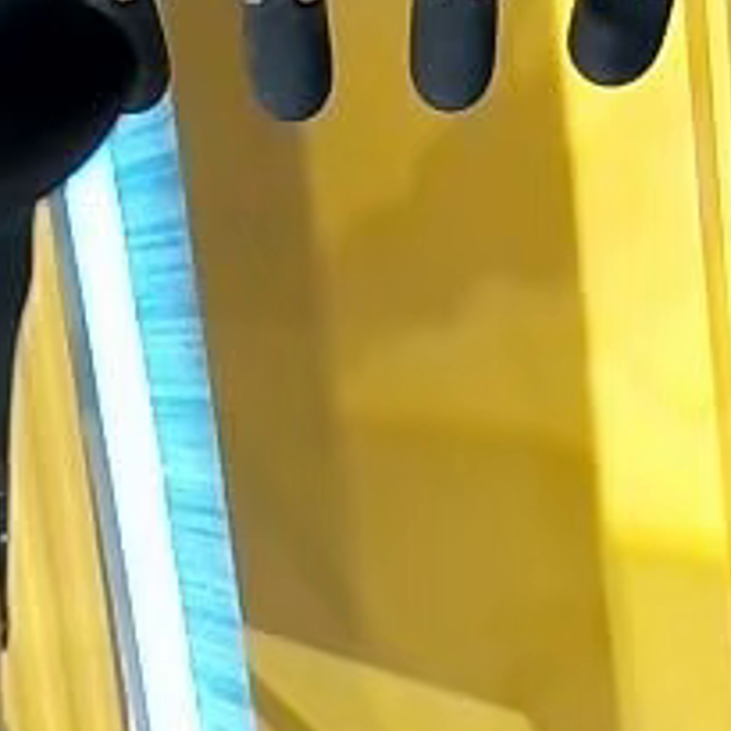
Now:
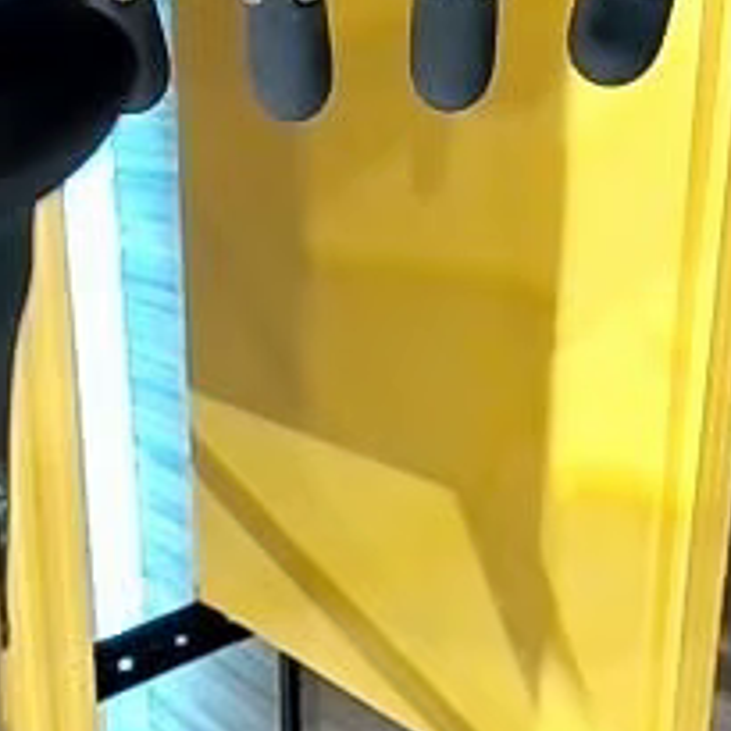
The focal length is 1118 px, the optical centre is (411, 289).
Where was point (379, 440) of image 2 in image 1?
[444, 666]
